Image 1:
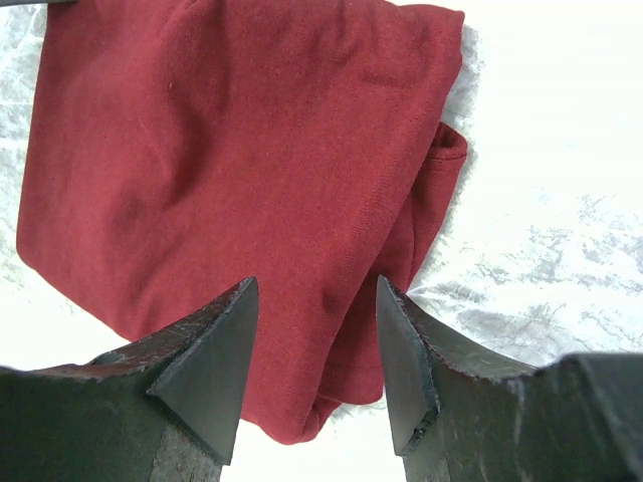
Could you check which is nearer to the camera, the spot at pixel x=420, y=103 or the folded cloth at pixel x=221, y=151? the spot at pixel x=420, y=103
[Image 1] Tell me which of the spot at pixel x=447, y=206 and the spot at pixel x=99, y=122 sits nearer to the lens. the spot at pixel x=447, y=206
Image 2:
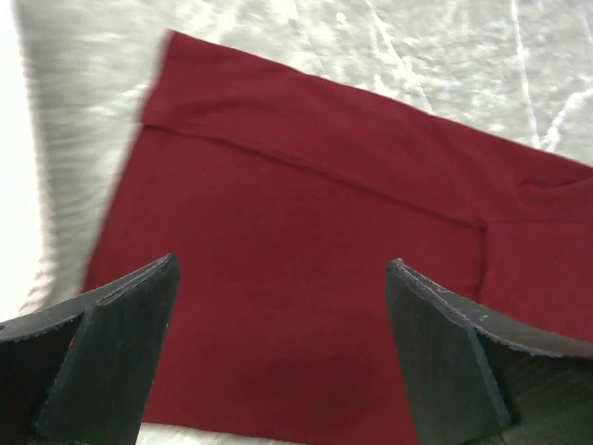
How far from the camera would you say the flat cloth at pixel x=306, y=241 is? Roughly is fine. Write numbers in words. thirty-five centimetres
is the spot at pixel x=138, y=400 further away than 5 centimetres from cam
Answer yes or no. yes
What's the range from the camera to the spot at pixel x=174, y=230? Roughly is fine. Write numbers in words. thirty-three centimetres
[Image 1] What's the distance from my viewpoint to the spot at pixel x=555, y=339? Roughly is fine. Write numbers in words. eighteen centimetres
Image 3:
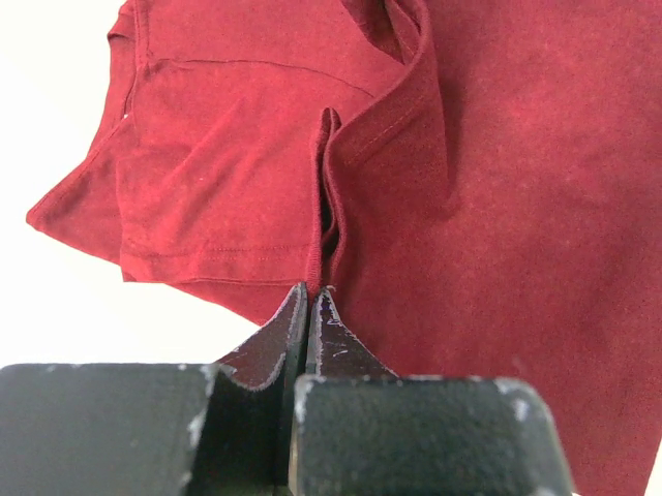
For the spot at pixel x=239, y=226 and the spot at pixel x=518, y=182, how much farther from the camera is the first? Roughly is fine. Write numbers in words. eight centimetres
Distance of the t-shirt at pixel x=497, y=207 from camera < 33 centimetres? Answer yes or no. yes
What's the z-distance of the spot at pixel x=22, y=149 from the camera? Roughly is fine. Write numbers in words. thirty-three centimetres
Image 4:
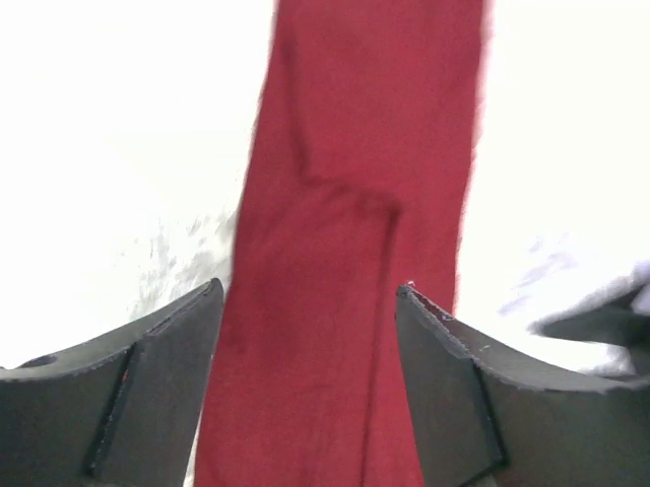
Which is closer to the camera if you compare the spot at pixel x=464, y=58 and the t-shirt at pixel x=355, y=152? the t-shirt at pixel x=355, y=152
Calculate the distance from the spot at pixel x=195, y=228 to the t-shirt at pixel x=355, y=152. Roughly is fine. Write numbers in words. fifteen centimetres
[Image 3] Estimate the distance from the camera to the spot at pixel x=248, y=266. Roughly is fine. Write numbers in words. twenty-six centimetres
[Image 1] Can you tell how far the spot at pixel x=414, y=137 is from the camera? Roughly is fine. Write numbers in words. sixteen centimetres
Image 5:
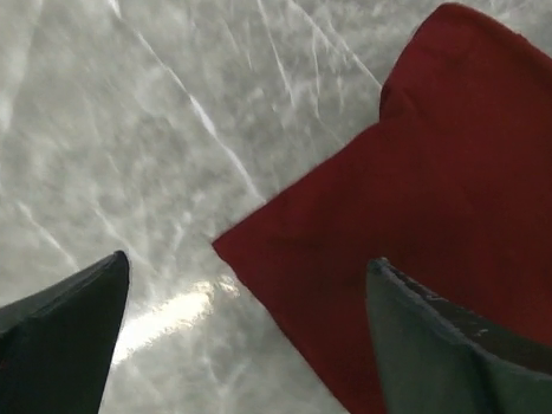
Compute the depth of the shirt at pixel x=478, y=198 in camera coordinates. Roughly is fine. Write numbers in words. twenty-eight centimetres
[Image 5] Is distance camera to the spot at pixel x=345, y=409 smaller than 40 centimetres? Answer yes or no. yes
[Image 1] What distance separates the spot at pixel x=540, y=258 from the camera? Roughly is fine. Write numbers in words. eighteen centimetres
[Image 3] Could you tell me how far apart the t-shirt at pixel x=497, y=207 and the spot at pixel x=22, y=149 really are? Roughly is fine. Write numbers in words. thirty-seven centimetres
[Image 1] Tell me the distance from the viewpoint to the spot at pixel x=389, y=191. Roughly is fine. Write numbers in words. seventeen centimetres
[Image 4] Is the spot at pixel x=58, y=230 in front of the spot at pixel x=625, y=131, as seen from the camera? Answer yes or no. yes
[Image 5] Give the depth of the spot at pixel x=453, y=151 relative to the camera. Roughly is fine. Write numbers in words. twenty-eight centimetres
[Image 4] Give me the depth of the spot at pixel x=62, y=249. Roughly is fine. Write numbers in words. twenty-five centimetres
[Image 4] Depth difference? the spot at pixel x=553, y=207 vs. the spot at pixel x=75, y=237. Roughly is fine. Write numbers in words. twenty-seven centimetres
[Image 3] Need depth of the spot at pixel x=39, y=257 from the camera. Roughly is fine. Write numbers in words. thirty-four centimetres
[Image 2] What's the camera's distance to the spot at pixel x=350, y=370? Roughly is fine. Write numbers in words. thirty-two centimetres
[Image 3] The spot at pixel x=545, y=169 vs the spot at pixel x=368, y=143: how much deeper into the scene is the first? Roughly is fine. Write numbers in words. three centimetres
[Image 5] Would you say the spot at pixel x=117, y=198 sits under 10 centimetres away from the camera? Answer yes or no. no
